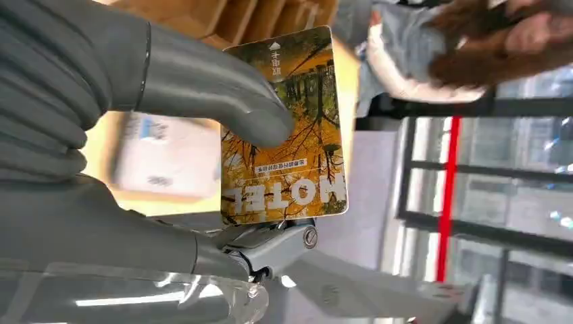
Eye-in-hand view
Taking depth into account, the spot at column 549, row 249 and the spot at column 413, row 303 are 2.32 m apart.
The spot at column 506, row 300 and the spot at column 332, row 262 are 2.58 m apart.
The distance from the camera to the spot at column 549, row 249 comes out to 2.49 m.
